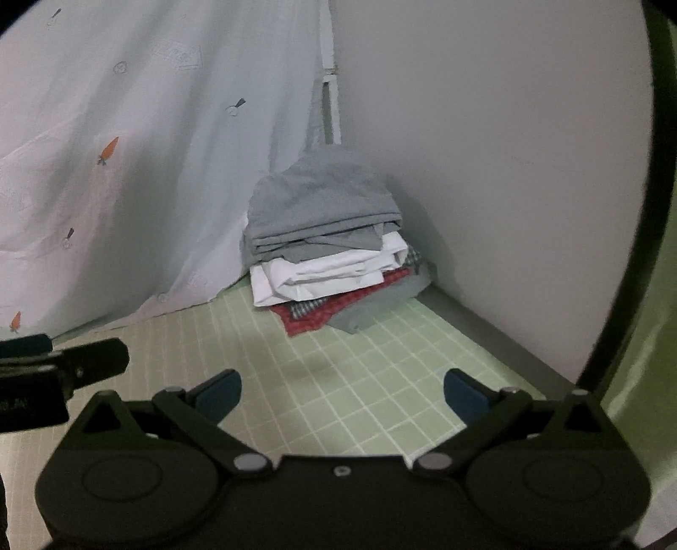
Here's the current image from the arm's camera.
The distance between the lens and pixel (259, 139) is 0.591 meters.
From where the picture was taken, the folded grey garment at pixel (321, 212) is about 0.471 meters away.
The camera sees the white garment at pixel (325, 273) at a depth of 0.420 meters.
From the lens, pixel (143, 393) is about 0.428 meters away.
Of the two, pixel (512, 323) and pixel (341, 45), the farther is pixel (341, 45).
